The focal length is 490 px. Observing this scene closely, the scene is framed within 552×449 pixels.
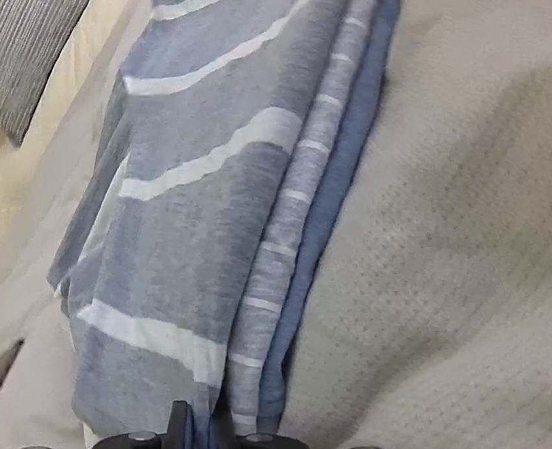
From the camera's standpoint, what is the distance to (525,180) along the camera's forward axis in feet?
0.32

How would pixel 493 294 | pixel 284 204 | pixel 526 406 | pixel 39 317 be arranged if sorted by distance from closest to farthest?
pixel 526 406 < pixel 493 294 < pixel 284 204 < pixel 39 317

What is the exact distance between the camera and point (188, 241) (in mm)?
164

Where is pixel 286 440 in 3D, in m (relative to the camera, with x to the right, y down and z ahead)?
(0.003, 0.046, 0.098)

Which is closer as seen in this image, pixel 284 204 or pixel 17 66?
pixel 284 204

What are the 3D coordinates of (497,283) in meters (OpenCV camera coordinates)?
(0.047, 0.011, 0.096)

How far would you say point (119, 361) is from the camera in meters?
0.17

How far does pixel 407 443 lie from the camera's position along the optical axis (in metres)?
0.09

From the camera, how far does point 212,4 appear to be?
29.0 cm

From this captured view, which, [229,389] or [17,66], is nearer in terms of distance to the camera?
[229,389]

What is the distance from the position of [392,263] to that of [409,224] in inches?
0.41

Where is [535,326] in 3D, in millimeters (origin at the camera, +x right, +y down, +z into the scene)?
(50, 17, 83)

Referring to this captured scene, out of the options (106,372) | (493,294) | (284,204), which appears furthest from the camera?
(106,372)

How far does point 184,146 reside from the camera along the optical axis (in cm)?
20.6

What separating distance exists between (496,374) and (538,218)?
33 millimetres

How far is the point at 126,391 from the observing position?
0.16 m

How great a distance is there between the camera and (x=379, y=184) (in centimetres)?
13.0

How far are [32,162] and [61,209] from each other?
0.38 m

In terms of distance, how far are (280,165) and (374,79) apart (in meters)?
0.04

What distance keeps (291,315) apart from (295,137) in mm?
55

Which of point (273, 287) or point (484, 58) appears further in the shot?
point (273, 287)

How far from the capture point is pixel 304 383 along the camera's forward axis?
5.03 inches

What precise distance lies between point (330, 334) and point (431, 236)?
0.122 feet
